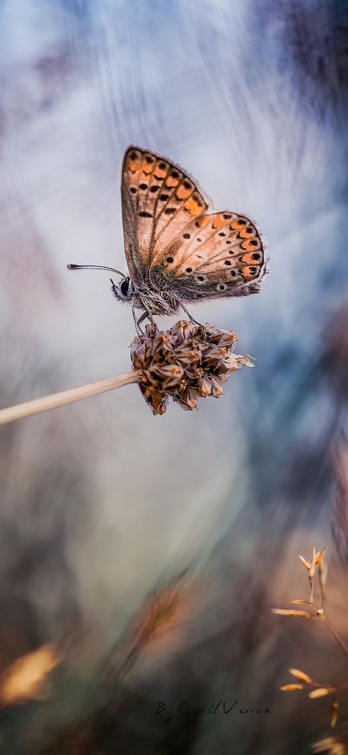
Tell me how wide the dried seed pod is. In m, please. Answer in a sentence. The real-world width of the dried seed pod is close to 0.011 m.
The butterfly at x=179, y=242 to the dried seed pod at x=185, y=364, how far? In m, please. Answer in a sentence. The estimated distance from the dried seed pod at x=185, y=364 to the butterfly at x=179, y=242 is 0.020 m.
